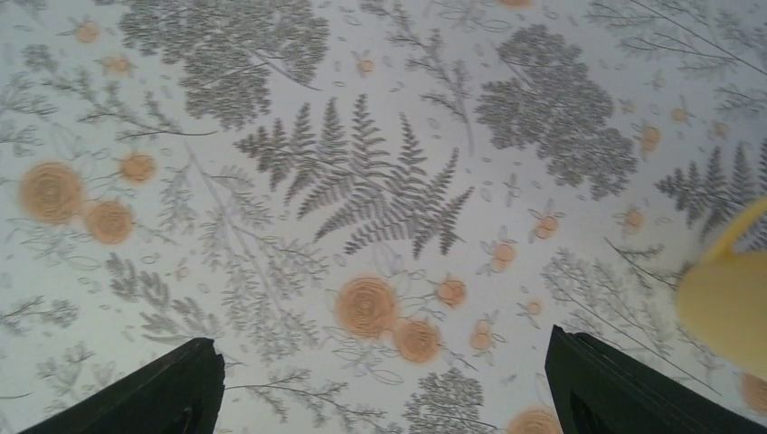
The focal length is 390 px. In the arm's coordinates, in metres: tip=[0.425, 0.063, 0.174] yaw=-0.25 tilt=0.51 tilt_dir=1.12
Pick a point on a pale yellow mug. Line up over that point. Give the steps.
Pale yellow mug: pixel (723, 287)
Where the gripper would land: (371, 285)
Offset right in the image ≈ 0.211 m
Offset up in the image ≈ -0.002 m
Image right, in the arm's axes = (cos(yaw), sin(yaw)) = (cos(-0.25), sin(-0.25)) = (0.969, -0.247)
Image up, in the arm's axes = (-sin(yaw), cos(yaw)) = (0.247, 0.969)
Move = offset right × image right + offset up × image up = 0.211 × (0.969, -0.247) + (-0.002) × (0.247, 0.969) = (0.204, -0.054) m
Goal = tip + move = (0.425, 0.063) + (0.204, -0.054) = (0.629, 0.009) m
Length of the move = √(0.204² + (-0.054)²) = 0.211 m
Lined up before moving (within 0.02 m)? 0.211 ≥ 0.02, so no
